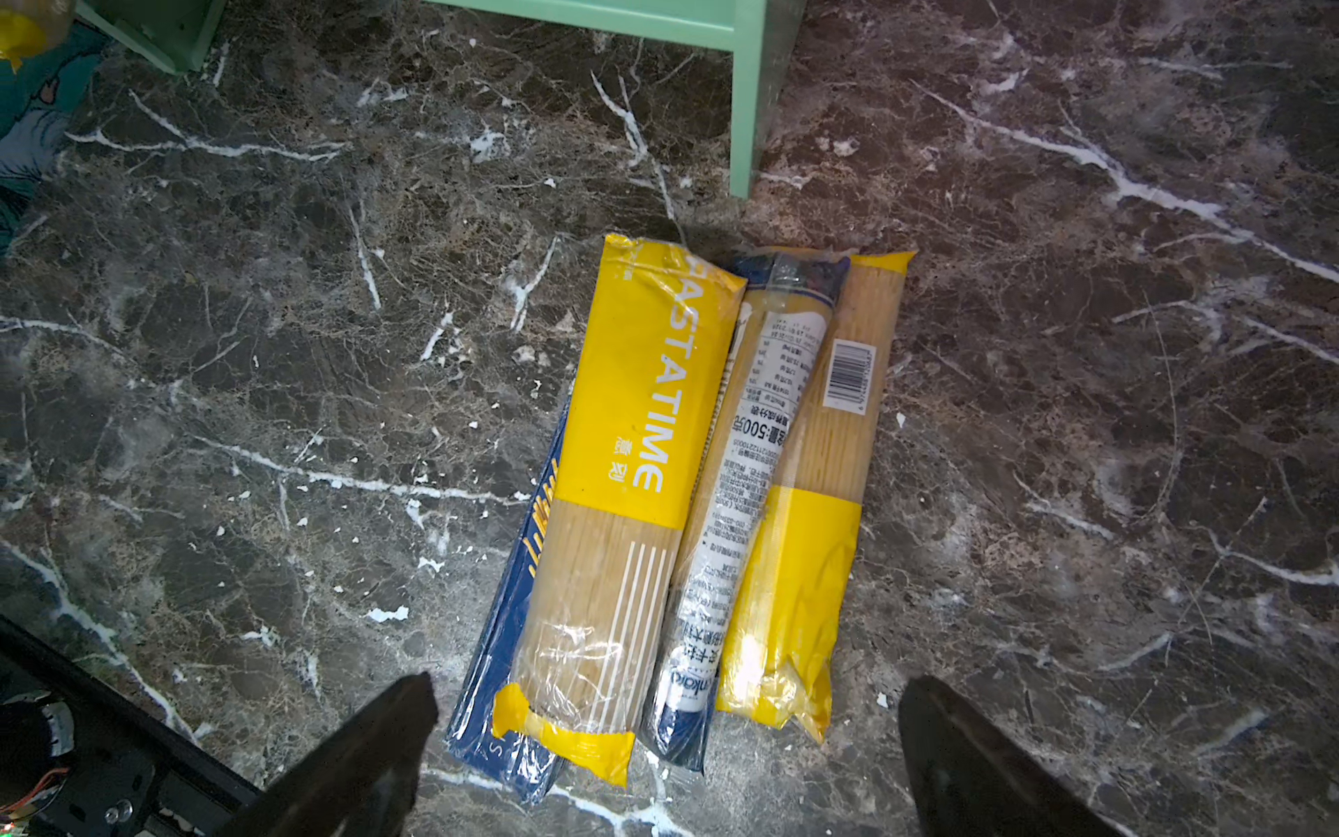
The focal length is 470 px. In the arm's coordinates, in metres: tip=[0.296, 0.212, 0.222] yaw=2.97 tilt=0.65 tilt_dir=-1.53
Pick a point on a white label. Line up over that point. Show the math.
White label: pixel (792, 333)
Going straight down, the gripper lands at: (707, 586)
Error right in the picture ≈ 0.049 m
Error up in the picture ≈ 0.126 m
Picture right, in the arm's axes = (cos(yaw), sin(yaw)) = (cos(2.97), sin(2.97)) = (-0.985, 0.171)
Picture up, in the arm's axes = (-sin(yaw), cos(yaw)) = (-0.171, -0.985)
Move = error right * picture right + error up * picture up = 0.049 * (-0.985, 0.171) + 0.126 * (-0.171, -0.985) = (-0.070, -0.116) m
Goal = tip + move = (0.296, 0.212) + (-0.070, -0.116) = (0.226, 0.096) m
Distance to move = sqrt((-0.070)^2 + (-0.116)^2) = 0.135 m
Lined up before the move (within 0.02 m)? 0.135 >= 0.02, so no
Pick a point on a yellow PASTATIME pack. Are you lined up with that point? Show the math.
Yellow PASTATIME pack: pixel (667, 300)
Going straight down, the gripper lands at: (707, 586)
Error right in the picture ≈ -0.019 m
Error up in the picture ≈ 0.145 m
Picture right, in the arm's axes = (cos(yaw), sin(yaw)) = (cos(2.97), sin(2.97)) = (-0.985, 0.171)
Picture up, in the arm's axes = (-sin(yaw), cos(yaw)) = (-0.171, -0.985)
Move = error right * picture right + error up * picture up = -0.019 * (-0.985, 0.171) + 0.145 * (-0.171, -0.985) = (-0.006, -0.146) m
Goal = tip + move = (0.296, 0.212) + (-0.006, -0.146) = (0.290, 0.066) m
Distance to move = sqrt((-0.006)^2 + (-0.146)^2) = 0.146 m
Lined up (within 0.02 m)? 0.146 >= 0.02, so no
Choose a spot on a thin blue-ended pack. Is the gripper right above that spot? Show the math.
Thin blue-ended pack: pixel (513, 759)
Going straight down, the gripper lands at: (707, 586)
Error right in the picture ≈ -0.114 m
Error up in the picture ≈ -0.095 m
Picture right, in the arm's axes = (cos(yaw), sin(yaw)) = (cos(2.97), sin(2.97)) = (-0.985, 0.171)
Picture up, in the arm's axes = (-sin(yaw), cos(yaw)) = (-0.171, -0.985)
Move = error right * picture right + error up * picture up = -0.114 * (-0.985, 0.171) + (-0.095) * (-0.171, -0.985) = (0.129, 0.074) m
Goal = tip + move = (0.296, 0.212) + (0.129, 0.074) = (0.425, 0.286) m
Distance to move = sqrt(0.129^2 + 0.074^2) = 0.149 m
Lined up (within 0.02 m)? 0.149 >= 0.02, so no
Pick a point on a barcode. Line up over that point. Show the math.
Barcode: pixel (853, 356)
Going straight down, the gripper lands at: (707, 586)
Error right in the picture ≈ 0.085 m
Error up in the picture ≈ 0.119 m
Picture right, in the arm's axes = (cos(yaw), sin(yaw)) = (cos(2.97), sin(2.97)) = (-0.985, 0.171)
Picture up, in the arm's axes = (-sin(yaw), cos(yaw)) = (-0.171, -0.985)
Move = error right * picture right + error up * picture up = 0.085 * (-0.985, 0.171) + 0.119 * (-0.171, -0.985) = (-0.104, -0.103) m
Goal = tip + move = (0.296, 0.212) + (-0.104, -0.103) = (0.192, 0.109) m
Distance to move = sqrt((-0.104)^2 + (-0.103)^2) = 0.146 m
Lined up before the move (within 0.02 m)? 0.146 >= 0.02, so no
